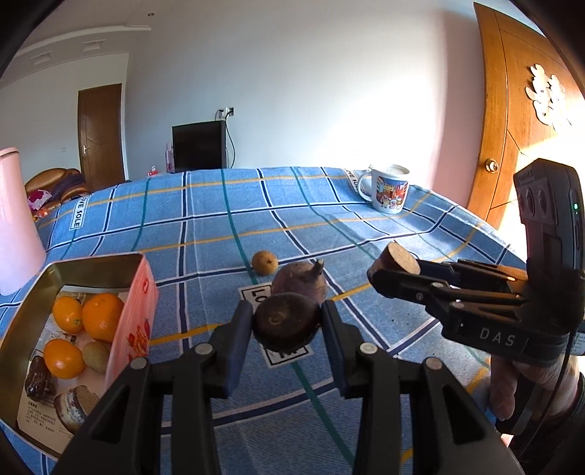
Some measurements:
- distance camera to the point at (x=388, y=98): 870 mm.
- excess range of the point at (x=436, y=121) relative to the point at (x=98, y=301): 650 mm.
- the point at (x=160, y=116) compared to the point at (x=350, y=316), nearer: The point at (x=350, y=316).
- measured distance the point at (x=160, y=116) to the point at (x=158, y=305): 2845 mm.
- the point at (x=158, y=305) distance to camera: 189 mm.
